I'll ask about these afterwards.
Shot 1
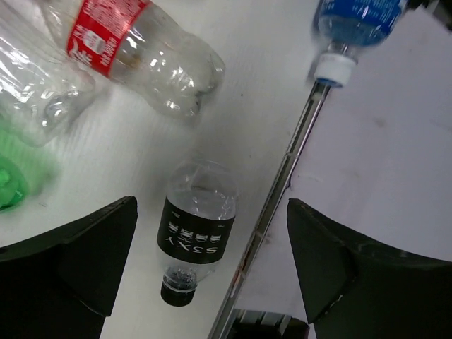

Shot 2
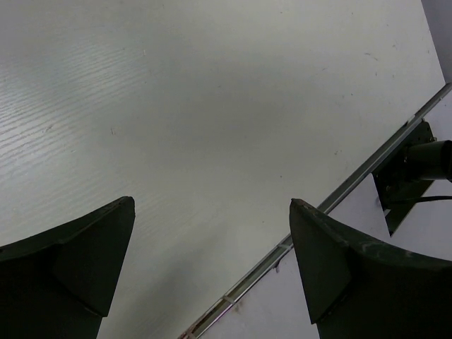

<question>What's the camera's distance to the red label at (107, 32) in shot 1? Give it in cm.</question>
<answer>17.0 cm or so.</answer>
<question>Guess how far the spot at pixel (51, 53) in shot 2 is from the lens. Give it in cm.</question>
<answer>Its depth is about 22.5 cm.</answer>
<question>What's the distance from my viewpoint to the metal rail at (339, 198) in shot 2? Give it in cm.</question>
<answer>Roughly 38.9 cm.</answer>
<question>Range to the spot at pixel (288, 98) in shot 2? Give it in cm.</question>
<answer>Roughly 35.3 cm from the viewpoint.</answer>
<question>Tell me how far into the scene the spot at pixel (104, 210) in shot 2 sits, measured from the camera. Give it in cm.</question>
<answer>12.1 cm from the camera.</answer>
